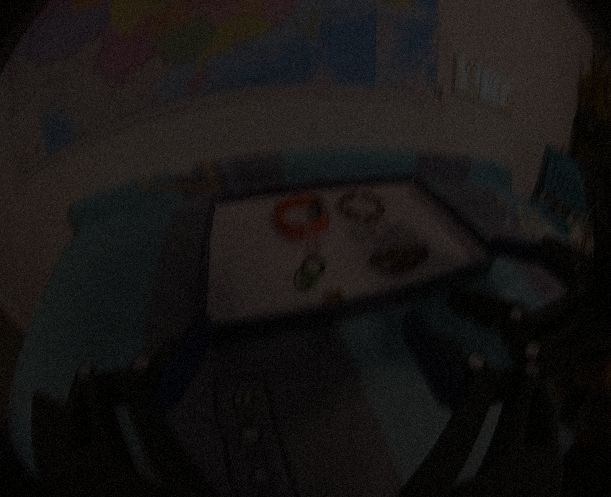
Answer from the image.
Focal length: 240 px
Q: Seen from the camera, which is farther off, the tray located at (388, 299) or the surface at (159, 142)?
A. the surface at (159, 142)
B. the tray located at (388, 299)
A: A
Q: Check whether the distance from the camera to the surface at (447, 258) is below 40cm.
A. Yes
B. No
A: A
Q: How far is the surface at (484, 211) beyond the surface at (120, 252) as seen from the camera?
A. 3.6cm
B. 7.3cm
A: B
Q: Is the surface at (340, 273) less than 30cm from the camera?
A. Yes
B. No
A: A
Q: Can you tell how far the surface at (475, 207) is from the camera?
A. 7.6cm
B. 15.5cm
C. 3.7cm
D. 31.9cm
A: D
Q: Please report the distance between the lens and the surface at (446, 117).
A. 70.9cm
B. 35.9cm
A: B
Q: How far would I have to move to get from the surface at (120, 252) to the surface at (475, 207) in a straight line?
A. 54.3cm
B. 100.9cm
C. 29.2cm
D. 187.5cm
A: A
